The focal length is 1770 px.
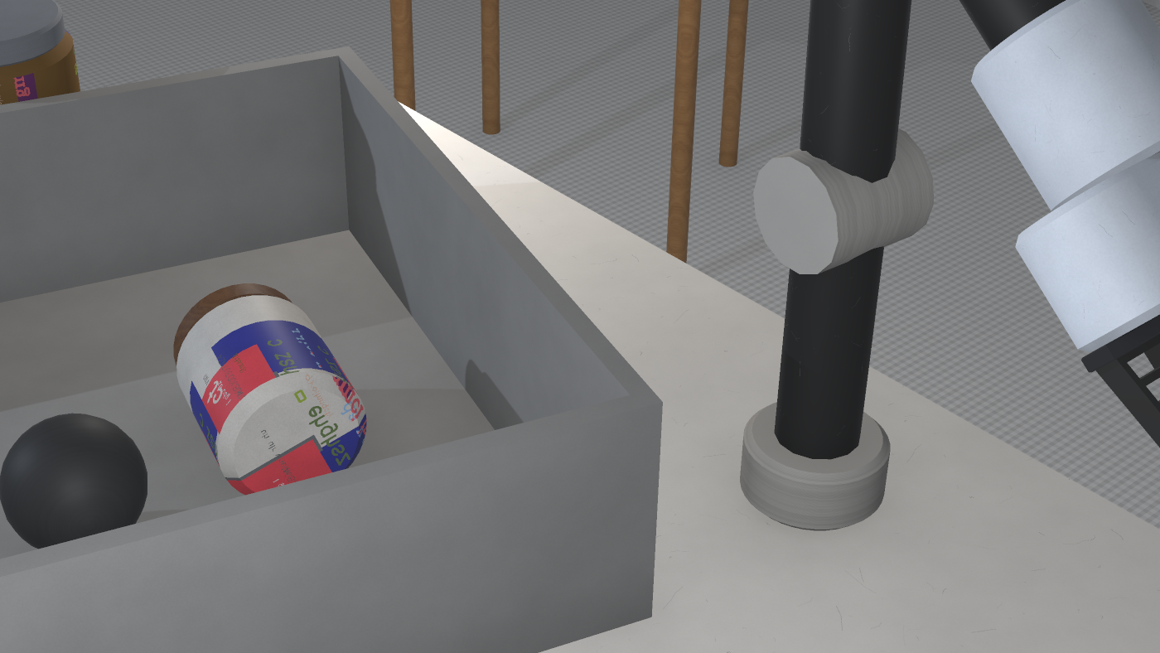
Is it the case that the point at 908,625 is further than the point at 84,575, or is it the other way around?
the point at 908,625

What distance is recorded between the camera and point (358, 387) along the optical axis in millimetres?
955

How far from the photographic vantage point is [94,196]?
39.91 inches

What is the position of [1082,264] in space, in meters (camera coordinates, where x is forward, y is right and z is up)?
(0.611, 0.173, 0.021)

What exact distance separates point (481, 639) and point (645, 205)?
1.863 meters

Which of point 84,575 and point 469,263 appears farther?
point 469,263

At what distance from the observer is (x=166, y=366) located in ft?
3.178

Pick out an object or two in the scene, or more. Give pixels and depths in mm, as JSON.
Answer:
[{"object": "ball", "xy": [72, 480], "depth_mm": 794}]

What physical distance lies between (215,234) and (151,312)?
0.071 meters

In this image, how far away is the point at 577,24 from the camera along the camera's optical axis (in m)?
3.162

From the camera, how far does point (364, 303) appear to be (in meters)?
1.027

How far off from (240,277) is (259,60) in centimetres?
203.6

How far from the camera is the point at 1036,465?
2.990 feet

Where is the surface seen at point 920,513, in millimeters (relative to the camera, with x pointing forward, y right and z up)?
(876, 169, -92)

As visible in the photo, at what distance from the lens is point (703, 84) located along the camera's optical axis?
2959 millimetres

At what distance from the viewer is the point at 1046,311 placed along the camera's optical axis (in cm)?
237.2

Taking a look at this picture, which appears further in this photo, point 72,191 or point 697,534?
point 72,191

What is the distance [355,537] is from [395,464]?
3.4 cm
